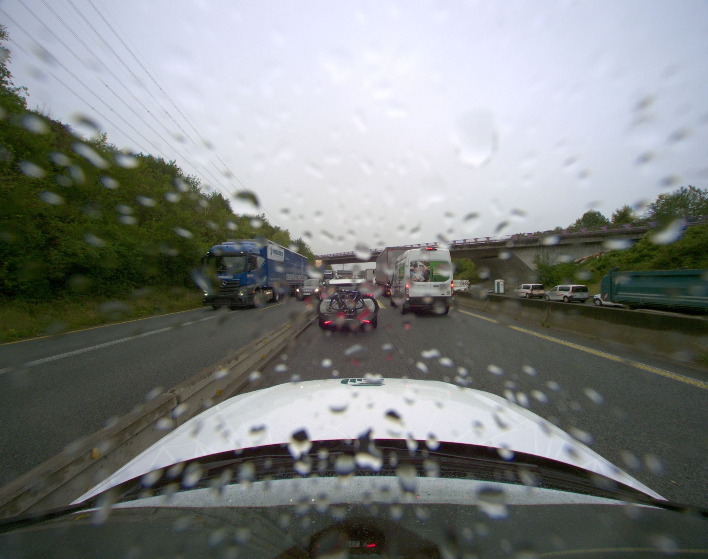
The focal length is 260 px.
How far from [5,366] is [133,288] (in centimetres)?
1155

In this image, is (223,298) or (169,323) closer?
(169,323)

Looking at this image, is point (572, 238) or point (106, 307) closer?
point (106, 307)

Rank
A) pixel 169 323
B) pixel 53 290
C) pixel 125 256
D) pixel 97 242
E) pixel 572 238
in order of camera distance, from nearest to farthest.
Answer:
pixel 169 323
pixel 53 290
pixel 97 242
pixel 125 256
pixel 572 238

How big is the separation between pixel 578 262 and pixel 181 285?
50373 mm

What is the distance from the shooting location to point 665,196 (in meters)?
43.3

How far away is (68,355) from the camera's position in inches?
218

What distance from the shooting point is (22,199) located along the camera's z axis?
1016 cm

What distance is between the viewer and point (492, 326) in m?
8.39

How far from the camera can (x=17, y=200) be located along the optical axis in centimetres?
971

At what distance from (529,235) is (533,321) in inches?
1688

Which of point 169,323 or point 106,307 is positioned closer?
point 169,323

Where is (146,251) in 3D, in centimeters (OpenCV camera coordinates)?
(-1332, -163, 1661)

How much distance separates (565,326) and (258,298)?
14.0m

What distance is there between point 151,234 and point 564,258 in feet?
171

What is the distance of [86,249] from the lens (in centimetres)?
1191

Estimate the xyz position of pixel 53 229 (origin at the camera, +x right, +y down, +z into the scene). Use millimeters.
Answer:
(-14548, -2277, 12607)

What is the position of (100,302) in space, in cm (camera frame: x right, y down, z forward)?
(-1249, 117, 1282)

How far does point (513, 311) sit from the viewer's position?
34.0 ft

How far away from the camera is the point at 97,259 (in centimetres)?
1239

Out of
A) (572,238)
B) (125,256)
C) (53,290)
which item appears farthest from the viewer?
(572,238)

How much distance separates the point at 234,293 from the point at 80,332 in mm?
6700

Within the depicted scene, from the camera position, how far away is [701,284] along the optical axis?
23.9 ft
